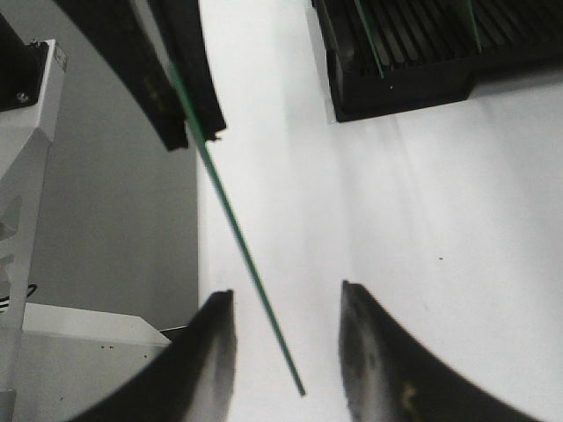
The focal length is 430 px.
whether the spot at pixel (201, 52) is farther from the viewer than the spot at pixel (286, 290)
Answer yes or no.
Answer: No
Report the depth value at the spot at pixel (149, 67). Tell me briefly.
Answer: The spot at pixel (149, 67) sits about 10.5 centimetres away.
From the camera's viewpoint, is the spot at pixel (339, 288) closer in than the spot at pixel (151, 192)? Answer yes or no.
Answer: Yes
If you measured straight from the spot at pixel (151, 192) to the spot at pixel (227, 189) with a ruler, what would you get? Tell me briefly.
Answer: approx 103.2 centimetres
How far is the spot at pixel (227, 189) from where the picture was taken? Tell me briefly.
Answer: Approximately 30.0 centimetres.
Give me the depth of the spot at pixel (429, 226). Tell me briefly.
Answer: The camera is 26.5 centimetres from the spot at pixel (429, 226).
